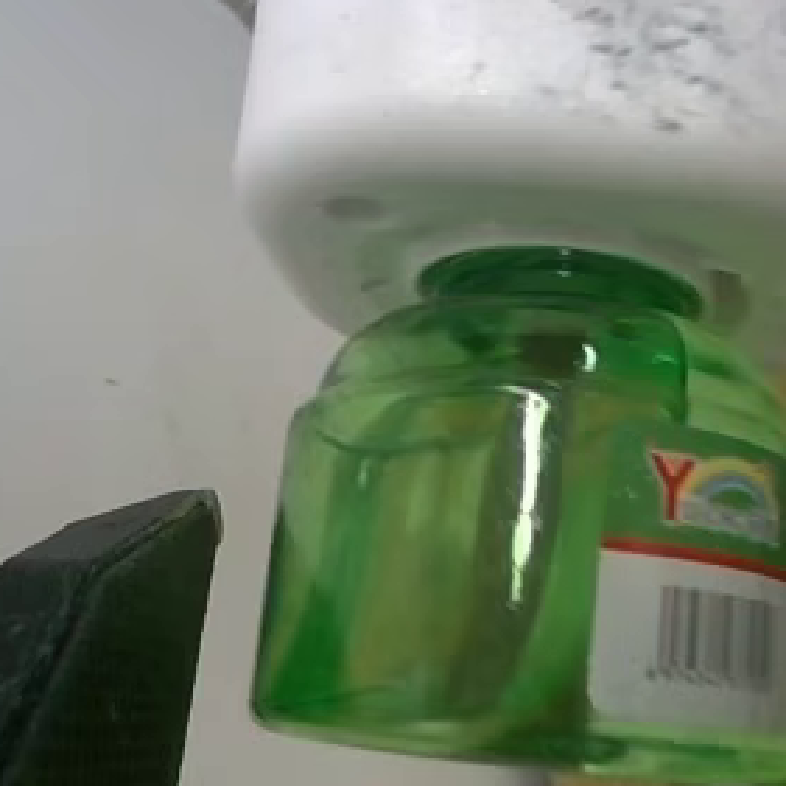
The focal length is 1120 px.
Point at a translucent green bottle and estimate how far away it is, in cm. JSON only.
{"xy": [541, 544], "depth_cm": 8.0}
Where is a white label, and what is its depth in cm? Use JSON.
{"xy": [697, 641], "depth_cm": 8.0}
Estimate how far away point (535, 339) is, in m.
0.083
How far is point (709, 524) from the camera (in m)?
0.081
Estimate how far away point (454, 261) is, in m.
0.090
